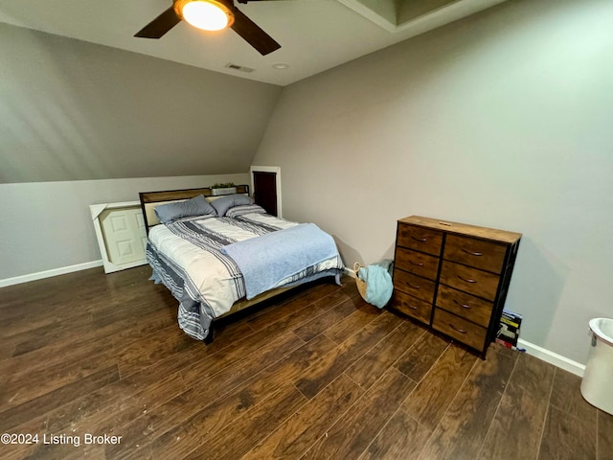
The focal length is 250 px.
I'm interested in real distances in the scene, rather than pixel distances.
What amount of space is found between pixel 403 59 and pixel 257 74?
5.18ft

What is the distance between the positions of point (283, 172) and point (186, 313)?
97.1 inches

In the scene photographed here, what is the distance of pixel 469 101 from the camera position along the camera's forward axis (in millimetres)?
1922

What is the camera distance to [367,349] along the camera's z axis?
196cm

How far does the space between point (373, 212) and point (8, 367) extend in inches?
126

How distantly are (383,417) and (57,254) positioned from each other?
4.04m

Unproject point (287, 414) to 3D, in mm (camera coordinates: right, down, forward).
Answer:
(-109, 1072, 1473)

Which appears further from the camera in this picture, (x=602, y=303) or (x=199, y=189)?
(x=199, y=189)

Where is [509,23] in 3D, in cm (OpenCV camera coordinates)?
(135, -137, 169)

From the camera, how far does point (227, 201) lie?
385 centimetres

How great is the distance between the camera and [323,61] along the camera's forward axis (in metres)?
2.57

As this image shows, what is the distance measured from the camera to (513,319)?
192 centimetres

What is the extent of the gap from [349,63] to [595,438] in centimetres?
329

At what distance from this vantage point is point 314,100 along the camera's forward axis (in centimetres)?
307

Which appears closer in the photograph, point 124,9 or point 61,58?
point 124,9

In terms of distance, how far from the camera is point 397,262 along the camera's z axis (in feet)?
7.39

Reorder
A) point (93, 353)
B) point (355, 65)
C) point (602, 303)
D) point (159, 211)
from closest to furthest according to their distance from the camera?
point (602, 303)
point (93, 353)
point (355, 65)
point (159, 211)

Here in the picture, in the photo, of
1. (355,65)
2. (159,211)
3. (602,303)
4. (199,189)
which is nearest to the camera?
(602,303)

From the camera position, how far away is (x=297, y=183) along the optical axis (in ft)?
12.0

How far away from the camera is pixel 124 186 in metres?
3.49

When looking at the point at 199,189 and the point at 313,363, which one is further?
the point at 199,189

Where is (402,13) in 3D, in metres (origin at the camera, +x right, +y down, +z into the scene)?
(0.72, -1.62, 1.91)

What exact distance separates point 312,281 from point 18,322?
8.96ft
